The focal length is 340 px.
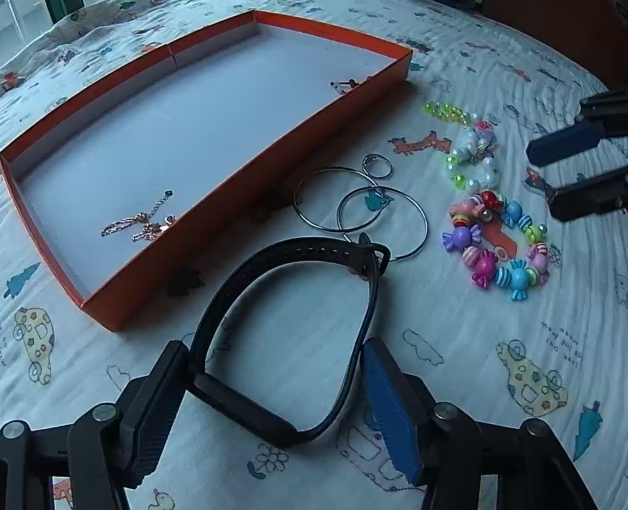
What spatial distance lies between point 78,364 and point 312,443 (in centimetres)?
11.1

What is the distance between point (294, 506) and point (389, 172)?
0.588 feet

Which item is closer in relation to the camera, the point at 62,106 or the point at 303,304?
the point at 303,304

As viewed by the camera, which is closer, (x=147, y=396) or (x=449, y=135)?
(x=147, y=396)

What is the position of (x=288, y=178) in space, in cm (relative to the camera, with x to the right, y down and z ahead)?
(-1.4, -4.3, 18.7)

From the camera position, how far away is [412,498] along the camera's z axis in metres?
0.101

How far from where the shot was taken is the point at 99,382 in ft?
0.390

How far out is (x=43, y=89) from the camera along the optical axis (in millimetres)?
262

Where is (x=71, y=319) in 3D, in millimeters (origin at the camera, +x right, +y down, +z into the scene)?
(-120, 33, 133)

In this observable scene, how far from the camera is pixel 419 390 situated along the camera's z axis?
0.087 metres

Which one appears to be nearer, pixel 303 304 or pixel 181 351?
pixel 181 351

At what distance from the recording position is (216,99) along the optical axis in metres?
0.232

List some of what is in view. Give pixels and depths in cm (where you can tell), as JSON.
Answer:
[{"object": "thin gold-toned chain", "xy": [142, 225]}, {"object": "quilt", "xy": [311, 505], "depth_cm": 10.0}, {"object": "orange tray", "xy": [253, 184], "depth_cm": 16.3}, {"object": "black wristband", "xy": [292, 331], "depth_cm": 13.9}, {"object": "small ring", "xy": [377, 166]}]

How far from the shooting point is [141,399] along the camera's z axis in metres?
0.075

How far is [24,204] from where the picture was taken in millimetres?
157

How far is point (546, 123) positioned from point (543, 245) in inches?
7.23

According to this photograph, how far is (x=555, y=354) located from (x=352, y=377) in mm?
109

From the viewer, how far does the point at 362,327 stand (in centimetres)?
13.6
